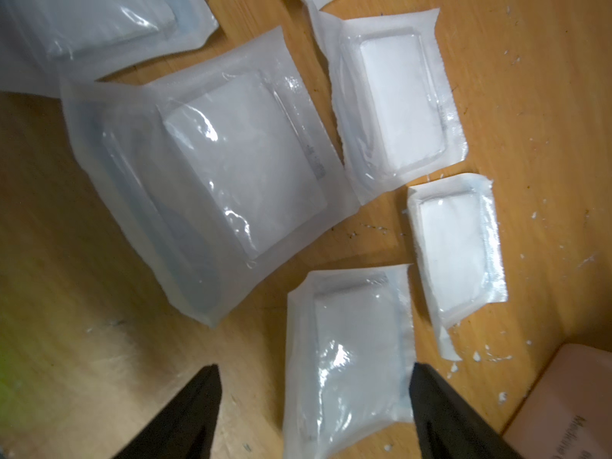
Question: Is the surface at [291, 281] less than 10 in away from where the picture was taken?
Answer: yes

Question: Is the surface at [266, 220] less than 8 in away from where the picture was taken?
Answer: yes

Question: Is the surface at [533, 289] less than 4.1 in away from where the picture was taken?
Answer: no

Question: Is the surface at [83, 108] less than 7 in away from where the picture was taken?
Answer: yes

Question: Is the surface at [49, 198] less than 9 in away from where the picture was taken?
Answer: yes

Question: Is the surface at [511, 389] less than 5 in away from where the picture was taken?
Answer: no

